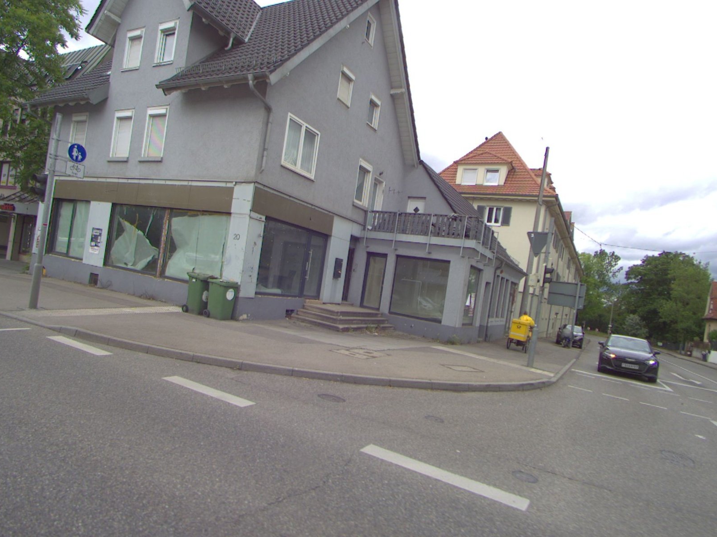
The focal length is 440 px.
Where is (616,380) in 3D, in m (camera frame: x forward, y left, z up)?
(13.54, -7.76, -3.25)

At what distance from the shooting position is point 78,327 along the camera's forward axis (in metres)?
7.40

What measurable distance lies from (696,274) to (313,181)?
73.4 meters

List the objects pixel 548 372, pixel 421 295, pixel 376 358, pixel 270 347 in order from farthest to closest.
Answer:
pixel 421 295
pixel 548 372
pixel 376 358
pixel 270 347

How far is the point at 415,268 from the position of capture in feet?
63.8

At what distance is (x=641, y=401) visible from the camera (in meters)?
9.62

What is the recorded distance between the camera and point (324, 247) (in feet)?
50.3

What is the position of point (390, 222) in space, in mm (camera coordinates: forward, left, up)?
(16756, -1203, 1658)

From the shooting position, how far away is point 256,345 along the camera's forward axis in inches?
316

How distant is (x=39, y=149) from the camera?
19.9 meters

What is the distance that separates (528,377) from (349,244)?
29.0 ft

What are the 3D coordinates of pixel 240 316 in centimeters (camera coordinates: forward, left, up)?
(1176, 318, -125)

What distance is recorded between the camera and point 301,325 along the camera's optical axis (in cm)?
1260

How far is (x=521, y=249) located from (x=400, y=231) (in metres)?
16.8

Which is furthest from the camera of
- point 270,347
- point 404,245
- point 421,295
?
point 421,295

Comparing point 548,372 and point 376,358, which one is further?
point 548,372

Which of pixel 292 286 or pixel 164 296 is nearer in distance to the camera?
pixel 164 296

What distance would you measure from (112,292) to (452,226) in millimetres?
11477

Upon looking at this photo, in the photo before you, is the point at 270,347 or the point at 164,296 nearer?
the point at 270,347

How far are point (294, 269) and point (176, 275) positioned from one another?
433 cm

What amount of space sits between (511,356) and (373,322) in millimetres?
4649

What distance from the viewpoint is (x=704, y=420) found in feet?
27.6

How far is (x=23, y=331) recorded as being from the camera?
7.05m
